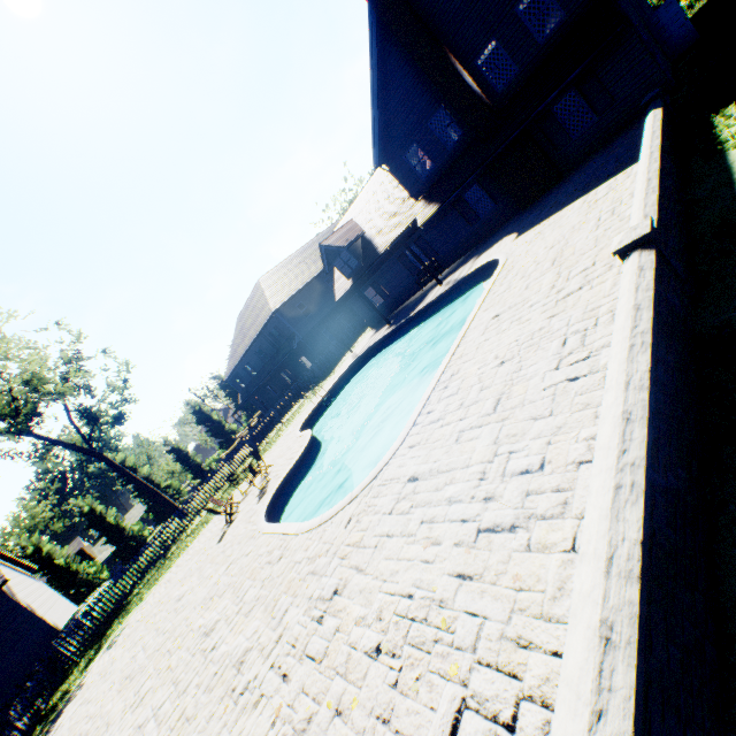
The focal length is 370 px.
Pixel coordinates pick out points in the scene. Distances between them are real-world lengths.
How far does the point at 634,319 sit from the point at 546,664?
307cm

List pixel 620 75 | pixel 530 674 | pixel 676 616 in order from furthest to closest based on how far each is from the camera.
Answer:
pixel 620 75, pixel 530 674, pixel 676 616

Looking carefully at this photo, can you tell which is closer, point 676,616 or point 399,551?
point 676,616

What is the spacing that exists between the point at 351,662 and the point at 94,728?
31.7 ft

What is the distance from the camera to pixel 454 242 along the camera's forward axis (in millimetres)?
20828

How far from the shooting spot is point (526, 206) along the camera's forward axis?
56.7 ft

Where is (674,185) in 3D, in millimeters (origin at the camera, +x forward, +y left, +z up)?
(6594, -5491, 3266)

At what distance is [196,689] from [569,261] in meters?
11.3

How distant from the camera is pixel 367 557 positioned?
5574 mm

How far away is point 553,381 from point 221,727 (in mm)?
6787

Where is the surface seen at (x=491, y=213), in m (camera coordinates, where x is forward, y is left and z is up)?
(18.83, -6.33, 7.91)

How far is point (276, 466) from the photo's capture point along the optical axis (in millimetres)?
16438

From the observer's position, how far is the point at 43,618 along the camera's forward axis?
24609 millimetres

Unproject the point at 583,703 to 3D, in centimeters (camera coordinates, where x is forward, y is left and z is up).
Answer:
(171, -100, -155)

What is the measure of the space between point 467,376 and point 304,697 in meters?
5.83

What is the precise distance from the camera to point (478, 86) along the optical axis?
15758 mm

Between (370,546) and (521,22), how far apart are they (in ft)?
61.3

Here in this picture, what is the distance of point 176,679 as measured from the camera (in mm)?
7516

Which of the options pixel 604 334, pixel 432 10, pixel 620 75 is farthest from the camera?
pixel 432 10

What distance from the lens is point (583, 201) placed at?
11000 millimetres

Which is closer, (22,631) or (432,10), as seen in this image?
(432,10)

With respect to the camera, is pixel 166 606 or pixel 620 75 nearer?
pixel 166 606

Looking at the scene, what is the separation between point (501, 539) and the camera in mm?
3898
